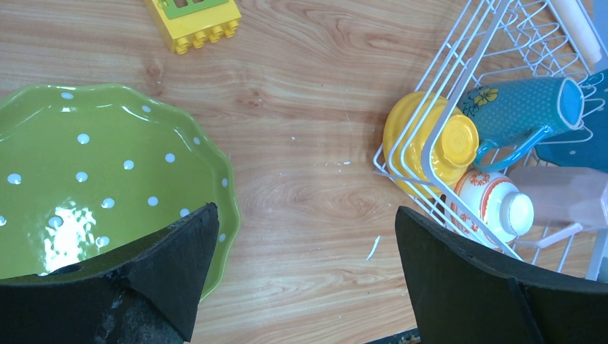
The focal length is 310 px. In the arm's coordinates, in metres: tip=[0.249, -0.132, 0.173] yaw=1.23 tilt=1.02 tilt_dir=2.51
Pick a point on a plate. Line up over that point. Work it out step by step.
Plate: pixel (115, 164)
Where the gripper would land: (235, 202)
Error right in the image ≈ -0.098 m
Error up in the image ≈ 0.030 m
Image right, in the arm's axes = (cos(yaw), sin(yaw)) = (cos(1.23), sin(1.23)) = (0.334, 0.942)
Image up, in the arm's axes = (-sin(yaw), cos(yaw)) = (-0.942, 0.334)
Move = error right * image right + error up * image up = -0.098 * (0.334, 0.942) + 0.030 * (-0.942, 0.334) = (-0.061, -0.082) m
New position = tip + move = (0.249, -0.132) + (-0.061, -0.082) = (0.188, -0.214) m
Length of the move = sqrt((-0.061)^2 + (-0.082)^2) = 0.102 m
Already lined up (within 0.02 m)? 0.102 >= 0.02, so no
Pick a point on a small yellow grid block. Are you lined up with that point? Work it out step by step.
Small yellow grid block: pixel (211, 23)
Where the gripper would land: (235, 202)
Error right in the image ≈ -0.031 m
Error up in the image ≈ 0.151 m
Image right, in the arm's axes = (cos(yaw), sin(yaw)) = (cos(1.23), sin(1.23)) = (0.334, 0.942)
Image up, in the arm's axes = (-sin(yaw), cos(yaw)) = (-0.942, 0.334)
Move = error right * image right + error up * image up = -0.031 * (0.334, 0.942) + 0.151 * (-0.942, 0.334) = (-0.153, 0.021) m
New position = tip + move = (0.249, -0.132) + (-0.153, 0.021) = (0.096, -0.111) m
Length of the move = sqrt((-0.153)^2 + 0.021^2) = 0.154 m
Lined up (within 0.02 m)? 0.154 >= 0.02, so no
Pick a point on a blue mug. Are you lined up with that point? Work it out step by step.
Blue mug: pixel (522, 111)
Where the gripper would land: (235, 202)
Error right in the image ≈ 0.284 m
Error up in the image ≈ 0.101 m
Image right, in the arm's axes = (cos(yaw), sin(yaw)) = (cos(1.23), sin(1.23)) = (0.334, 0.942)
Image up, in the arm's axes = (-sin(yaw), cos(yaw)) = (-0.942, 0.334)
Move = error right * image right + error up * image up = 0.284 * (0.334, 0.942) + 0.101 * (-0.942, 0.334) = (0.000, 0.301) m
New position = tip + move = (0.249, -0.132) + (0.000, 0.301) = (0.249, 0.169) m
Length of the move = sqrt(0.000^2 + 0.301^2) = 0.301 m
Lined up (within 0.02 m)? 0.301 >= 0.02, so no
